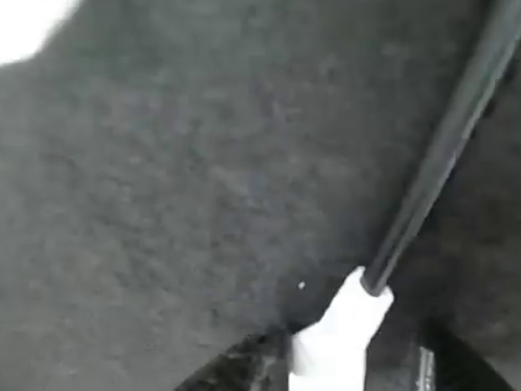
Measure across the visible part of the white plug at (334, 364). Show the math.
Actual span ≈ 1.6 cm
Endpoints: (293, 353), (364, 372)
Apparent span = √((364 − 293)² + (372 − 353)²) = 73 px
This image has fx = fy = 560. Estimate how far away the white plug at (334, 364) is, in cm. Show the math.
Distance = focal length × actual span ÷ apparent span = 560 × 1.6 ÷ 73 = 12.3 cm
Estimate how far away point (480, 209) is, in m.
0.090
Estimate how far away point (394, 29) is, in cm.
6.7
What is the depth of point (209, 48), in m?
0.071
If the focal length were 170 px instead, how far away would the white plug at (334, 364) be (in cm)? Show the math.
Distance = focal length × actual span ÷ apparent span = 170 × 1.6 ÷ 73 = 3.7 cm
